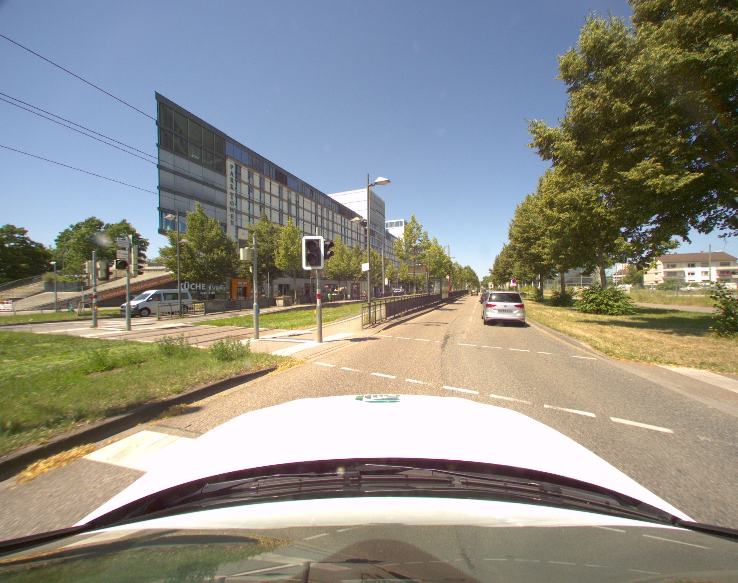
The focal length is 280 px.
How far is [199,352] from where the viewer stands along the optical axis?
6.44 m

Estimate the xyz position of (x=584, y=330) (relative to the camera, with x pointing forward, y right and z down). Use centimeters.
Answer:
(1032, 786, 148)

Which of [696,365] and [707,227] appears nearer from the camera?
[707,227]

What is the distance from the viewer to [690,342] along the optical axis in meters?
7.98

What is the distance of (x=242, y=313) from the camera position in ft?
65.4

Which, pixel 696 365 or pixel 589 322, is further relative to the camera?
pixel 589 322

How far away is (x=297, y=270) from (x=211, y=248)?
1169cm

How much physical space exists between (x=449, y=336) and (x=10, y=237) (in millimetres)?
69877

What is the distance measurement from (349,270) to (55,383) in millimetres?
30724

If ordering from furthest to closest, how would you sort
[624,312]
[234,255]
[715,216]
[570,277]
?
[234,255] > [570,277] > [624,312] > [715,216]

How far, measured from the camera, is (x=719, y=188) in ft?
27.0

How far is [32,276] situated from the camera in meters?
46.3

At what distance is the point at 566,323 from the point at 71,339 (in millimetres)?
19044

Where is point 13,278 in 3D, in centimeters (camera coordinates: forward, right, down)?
(4275, -5589, -171)

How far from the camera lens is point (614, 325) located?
11.5 meters

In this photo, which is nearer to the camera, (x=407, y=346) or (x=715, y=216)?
(x=715, y=216)

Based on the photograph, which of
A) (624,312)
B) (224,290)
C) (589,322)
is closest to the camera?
(589,322)

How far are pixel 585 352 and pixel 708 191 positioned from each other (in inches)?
308

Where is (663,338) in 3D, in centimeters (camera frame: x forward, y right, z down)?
(878, 921, 151)

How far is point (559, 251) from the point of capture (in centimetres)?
2183

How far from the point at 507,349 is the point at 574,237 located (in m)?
15.6

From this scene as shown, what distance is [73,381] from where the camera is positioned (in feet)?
16.3

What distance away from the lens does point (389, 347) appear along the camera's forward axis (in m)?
7.75
